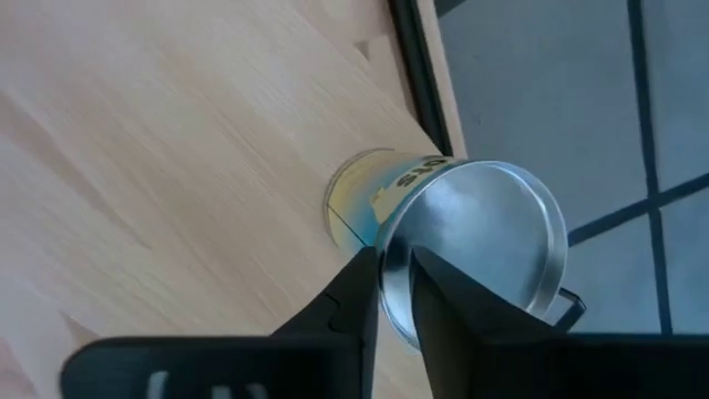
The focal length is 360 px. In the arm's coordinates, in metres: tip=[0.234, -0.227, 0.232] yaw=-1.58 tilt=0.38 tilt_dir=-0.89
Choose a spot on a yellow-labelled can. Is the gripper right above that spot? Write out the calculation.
Yellow-labelled can: pixel (443, 211)
Where the gripper would land: (350, 231)
Offset right in the picture ≈ 0.017 m
Offset up in the picture ≈ 0.015 m
Picture right, in the arm's axes = (cos(yaw), sin(yaw)) = (cos(-1.58), sin(-1.58)) = (-0.009, -1.000)
Picture up, in the arm's axes = (-sin(yaw), cos(yaw)) = (1.000, -0.009)
Move = offset right × picture right + offset up × picture up = 0.017 × (-0.009, -1.000) + 0.015 × (1.000, -0.009) = (0.015, -0.017) m
New position = tip + move = (0.234, -0.227) + (0.015, -0.017) = (0.249, -0.244) m
Length of the move = √(0.015² + (-0.017)²) = 0.023 m
Lined up (within 0.02 m)? 0.023 ≥ 0.02, so no
